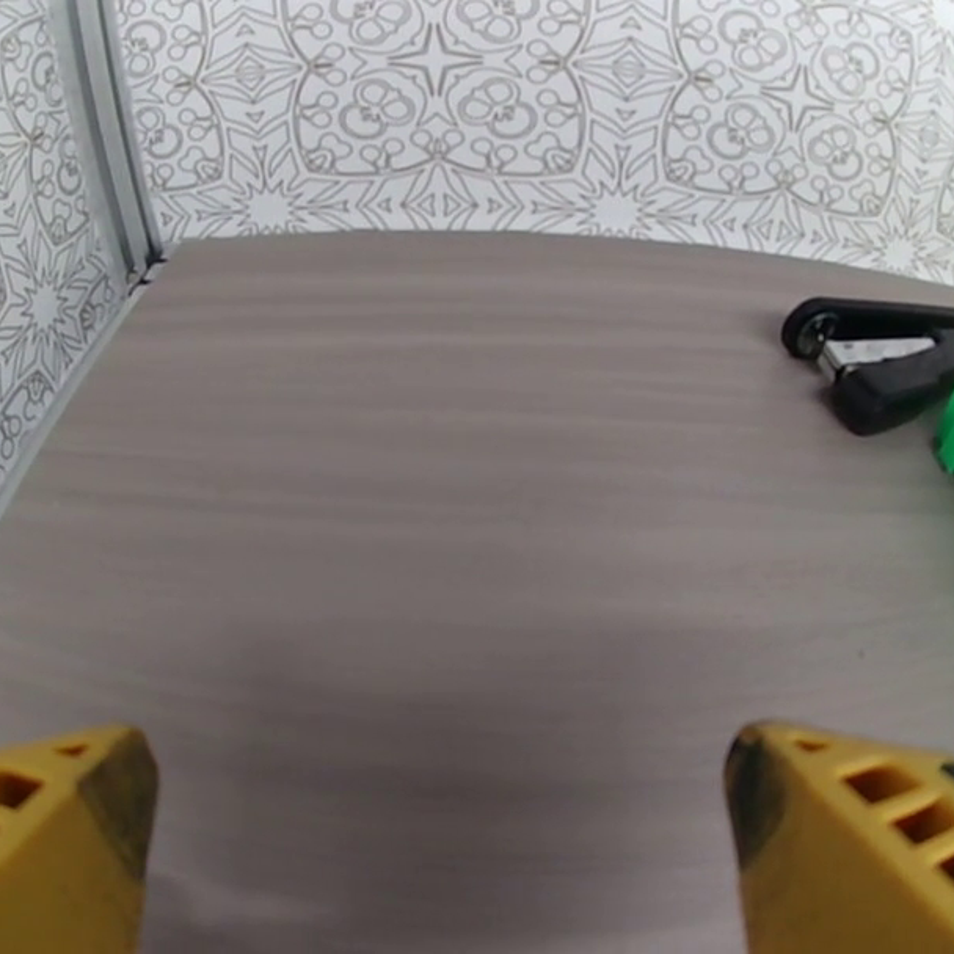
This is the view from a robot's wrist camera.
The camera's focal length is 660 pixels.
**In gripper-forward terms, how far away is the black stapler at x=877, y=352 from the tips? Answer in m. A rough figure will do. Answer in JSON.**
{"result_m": 0.21}

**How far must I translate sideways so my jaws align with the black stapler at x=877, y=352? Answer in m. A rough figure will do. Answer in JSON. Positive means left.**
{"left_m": -0.23}

